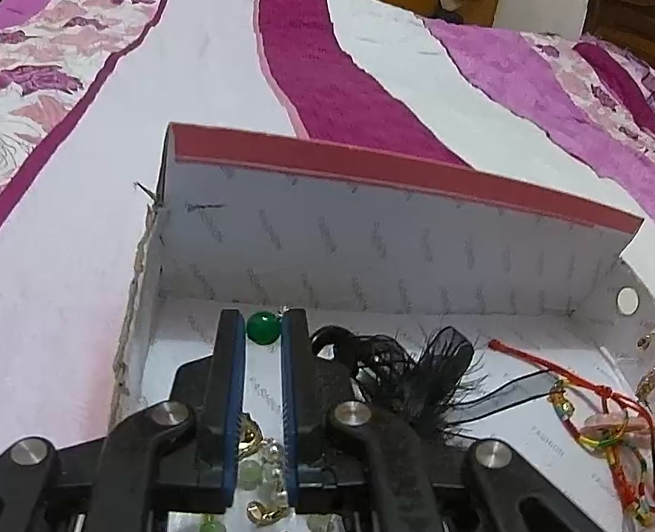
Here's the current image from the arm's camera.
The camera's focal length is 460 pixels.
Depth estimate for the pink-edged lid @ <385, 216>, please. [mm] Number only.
201
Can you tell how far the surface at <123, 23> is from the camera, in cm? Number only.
65.6
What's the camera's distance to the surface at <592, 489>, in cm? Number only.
17.0
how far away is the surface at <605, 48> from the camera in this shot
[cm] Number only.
137.2
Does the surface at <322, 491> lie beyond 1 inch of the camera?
yes
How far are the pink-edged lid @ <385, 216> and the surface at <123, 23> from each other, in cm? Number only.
71.5
